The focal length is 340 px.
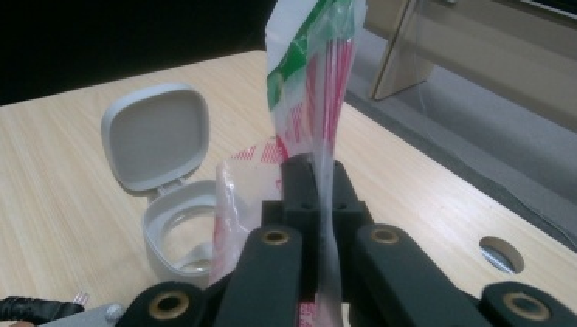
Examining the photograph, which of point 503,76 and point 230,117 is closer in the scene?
point 230,117

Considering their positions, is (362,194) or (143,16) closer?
(362,194)

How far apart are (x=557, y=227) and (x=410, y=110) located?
831mm

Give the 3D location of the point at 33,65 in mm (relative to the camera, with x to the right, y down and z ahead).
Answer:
(-385, -148, 489)

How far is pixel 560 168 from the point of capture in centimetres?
170.2

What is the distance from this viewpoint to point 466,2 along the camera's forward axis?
4.603 ft

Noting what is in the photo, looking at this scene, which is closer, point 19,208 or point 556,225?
point 19,208

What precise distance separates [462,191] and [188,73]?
1.528 ft

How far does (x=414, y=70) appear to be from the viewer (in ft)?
6.314

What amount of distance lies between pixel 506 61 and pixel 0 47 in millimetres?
1631

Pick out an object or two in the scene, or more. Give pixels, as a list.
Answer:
- thin film (314, 65)

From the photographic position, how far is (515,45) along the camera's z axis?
53.47 inches

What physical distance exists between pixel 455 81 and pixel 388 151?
6.688ft

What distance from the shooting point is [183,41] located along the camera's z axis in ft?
2.047

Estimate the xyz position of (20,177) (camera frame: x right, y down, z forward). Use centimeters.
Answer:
(-29.6, 1.5, 36.0)

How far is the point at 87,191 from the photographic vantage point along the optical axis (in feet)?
1.185

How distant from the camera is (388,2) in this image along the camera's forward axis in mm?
1609

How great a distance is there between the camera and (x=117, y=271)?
0.991ft
